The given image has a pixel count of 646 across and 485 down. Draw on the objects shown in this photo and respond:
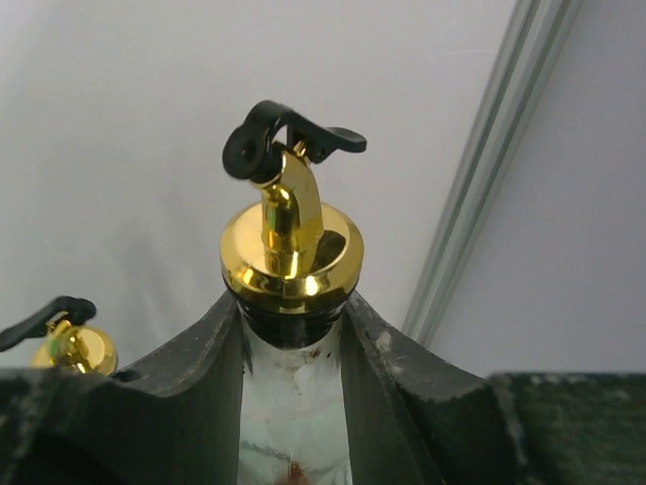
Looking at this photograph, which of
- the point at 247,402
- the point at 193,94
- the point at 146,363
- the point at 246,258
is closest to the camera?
the point at 146,363

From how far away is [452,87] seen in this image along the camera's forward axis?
1.231 ft

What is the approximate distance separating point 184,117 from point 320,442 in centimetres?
24.0

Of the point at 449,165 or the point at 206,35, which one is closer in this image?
the point at 206,35

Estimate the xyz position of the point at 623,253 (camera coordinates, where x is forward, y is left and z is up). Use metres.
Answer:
(0.339, -0.225, -0.008)

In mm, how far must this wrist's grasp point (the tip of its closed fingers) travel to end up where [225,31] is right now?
205

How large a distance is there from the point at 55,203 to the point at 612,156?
0.41 meters

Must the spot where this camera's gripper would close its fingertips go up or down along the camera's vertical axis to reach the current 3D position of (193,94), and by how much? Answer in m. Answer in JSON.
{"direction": "up", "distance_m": 0.120}

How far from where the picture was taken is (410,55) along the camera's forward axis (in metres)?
0.34

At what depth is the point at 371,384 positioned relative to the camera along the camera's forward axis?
0.08m

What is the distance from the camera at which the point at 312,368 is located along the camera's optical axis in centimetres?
12.7

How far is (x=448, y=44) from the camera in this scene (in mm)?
346

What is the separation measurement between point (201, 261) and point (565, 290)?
0.33 metres

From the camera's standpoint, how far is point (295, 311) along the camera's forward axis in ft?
0.33

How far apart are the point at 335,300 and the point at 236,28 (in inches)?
9.37

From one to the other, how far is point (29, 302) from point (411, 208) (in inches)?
14.56

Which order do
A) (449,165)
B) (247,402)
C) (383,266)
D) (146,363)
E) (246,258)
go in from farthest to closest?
(383,266), (449,165), (247,402), (246,258), (146,363)

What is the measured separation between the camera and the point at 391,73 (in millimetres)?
343

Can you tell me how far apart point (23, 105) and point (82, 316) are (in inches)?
6.72

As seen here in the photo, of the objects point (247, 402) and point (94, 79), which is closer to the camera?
point (247, 402)

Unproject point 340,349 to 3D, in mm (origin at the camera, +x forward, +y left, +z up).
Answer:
(128, -5, -31)

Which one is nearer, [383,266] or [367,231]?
[367,231]

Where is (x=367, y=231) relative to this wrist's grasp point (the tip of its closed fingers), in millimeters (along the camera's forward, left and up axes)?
(313, -57, 29)

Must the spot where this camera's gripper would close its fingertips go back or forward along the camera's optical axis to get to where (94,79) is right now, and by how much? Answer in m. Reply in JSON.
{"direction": "forward", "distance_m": 0.113}

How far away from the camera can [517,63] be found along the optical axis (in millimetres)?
361

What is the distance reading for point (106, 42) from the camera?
9.92 inches

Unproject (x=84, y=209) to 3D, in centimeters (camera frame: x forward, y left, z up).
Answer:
(31.7, 18.1, 2.5)
